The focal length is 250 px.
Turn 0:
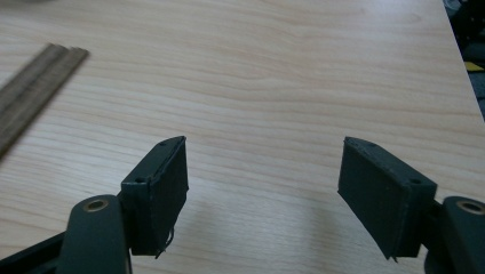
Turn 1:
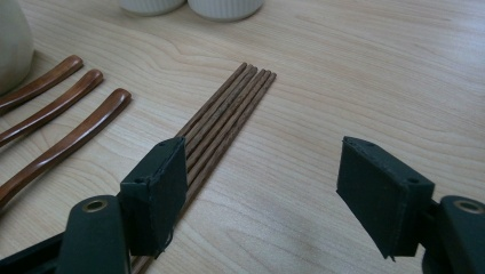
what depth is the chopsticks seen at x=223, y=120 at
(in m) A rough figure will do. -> Looks like 0.18 m.
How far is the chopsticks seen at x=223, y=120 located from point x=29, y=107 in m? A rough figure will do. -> About 0.16 m, straight-line.
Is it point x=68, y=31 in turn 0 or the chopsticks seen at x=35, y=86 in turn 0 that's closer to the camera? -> The chopsticks seen at x=35, y=86 in turn 0 is the nearer one.
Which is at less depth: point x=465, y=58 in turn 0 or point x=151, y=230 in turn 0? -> Point x=151, y=230 in turn 0 is closer.
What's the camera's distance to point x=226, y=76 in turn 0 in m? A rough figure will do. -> It's 0.16 m away.
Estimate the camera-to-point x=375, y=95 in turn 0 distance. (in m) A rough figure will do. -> Estimated at 0.15 m.
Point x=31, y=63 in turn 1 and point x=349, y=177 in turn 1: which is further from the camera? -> Point x=31, y=63 in turn 1 is further.
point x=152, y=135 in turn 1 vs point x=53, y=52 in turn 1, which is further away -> Point x=53, y=52 in turn 1, I'd say.
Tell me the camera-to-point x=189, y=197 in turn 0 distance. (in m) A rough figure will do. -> 0.12 m, roughly.
